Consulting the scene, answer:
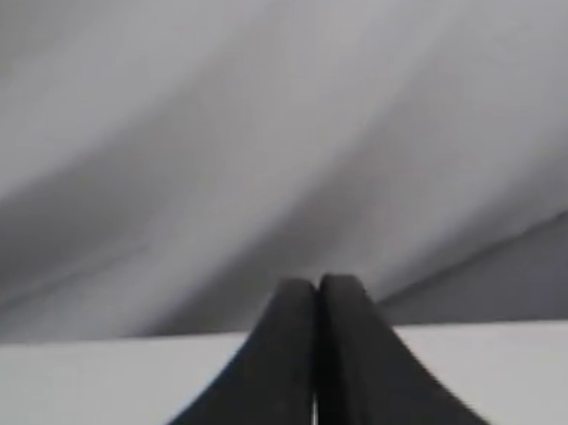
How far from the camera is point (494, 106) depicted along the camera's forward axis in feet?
2.749

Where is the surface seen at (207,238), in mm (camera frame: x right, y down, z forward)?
(-96, 32, 931)

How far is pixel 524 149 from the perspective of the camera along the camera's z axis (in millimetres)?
851

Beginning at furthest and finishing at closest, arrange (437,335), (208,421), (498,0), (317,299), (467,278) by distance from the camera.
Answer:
(467,278) > (498,0) > (437,335) > (317,299) > (208,421)

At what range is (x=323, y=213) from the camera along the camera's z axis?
2.961 ft

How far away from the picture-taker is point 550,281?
0.903 meters

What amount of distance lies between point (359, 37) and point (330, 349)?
30.26 inches

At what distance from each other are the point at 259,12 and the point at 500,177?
34.5 centimetres

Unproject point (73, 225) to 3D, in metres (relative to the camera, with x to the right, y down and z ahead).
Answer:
(-0.267, 0.015, 0.946)

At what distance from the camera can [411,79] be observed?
0.837 metres

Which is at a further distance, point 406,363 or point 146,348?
point 146,348

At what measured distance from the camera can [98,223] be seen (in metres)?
0.942

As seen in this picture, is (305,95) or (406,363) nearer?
(406,363)

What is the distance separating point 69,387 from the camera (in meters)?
0.665

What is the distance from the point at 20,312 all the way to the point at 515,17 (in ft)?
2.392

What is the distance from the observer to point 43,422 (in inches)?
24.10

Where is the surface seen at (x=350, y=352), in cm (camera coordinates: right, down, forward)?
(0.8, 1.7, 9.1)

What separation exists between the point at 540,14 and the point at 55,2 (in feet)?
1.829

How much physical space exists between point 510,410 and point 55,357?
1.385 feet

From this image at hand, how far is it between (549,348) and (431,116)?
0.320 m

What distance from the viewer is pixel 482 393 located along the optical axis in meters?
0.578

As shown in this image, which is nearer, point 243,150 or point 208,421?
point 208,421

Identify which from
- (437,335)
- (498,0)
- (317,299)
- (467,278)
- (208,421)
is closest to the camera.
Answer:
(208,421)
